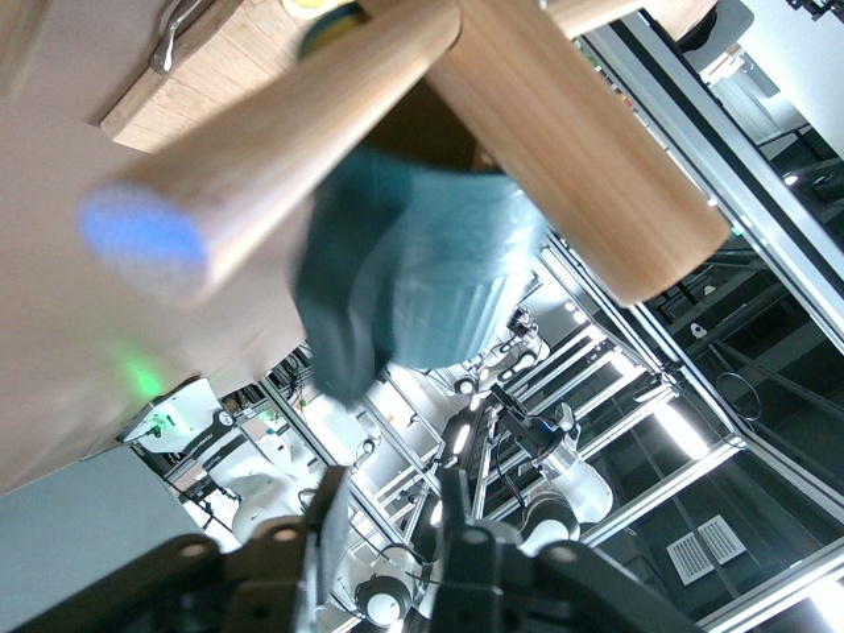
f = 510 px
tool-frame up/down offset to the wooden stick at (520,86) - Up 110 mm.
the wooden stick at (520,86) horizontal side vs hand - Right.
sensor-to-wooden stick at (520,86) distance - 89 mm.
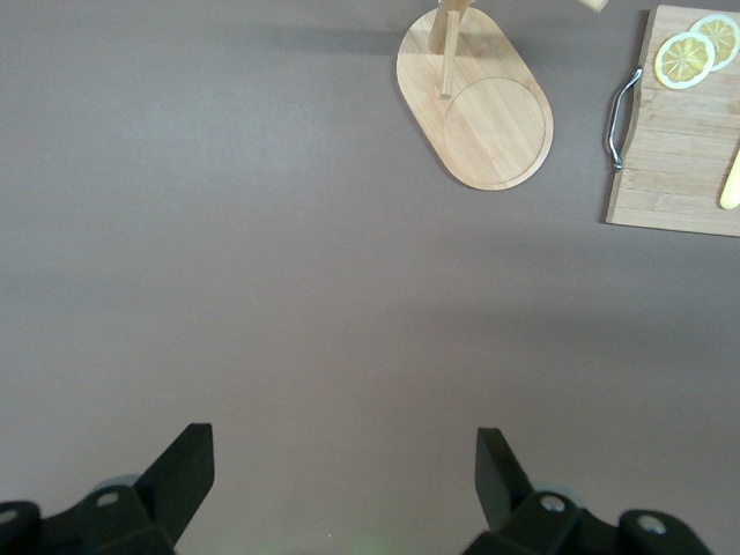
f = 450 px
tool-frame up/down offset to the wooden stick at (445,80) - Up 211 mm.
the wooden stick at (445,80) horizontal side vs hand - Right.
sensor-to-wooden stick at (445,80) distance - 370 mm.
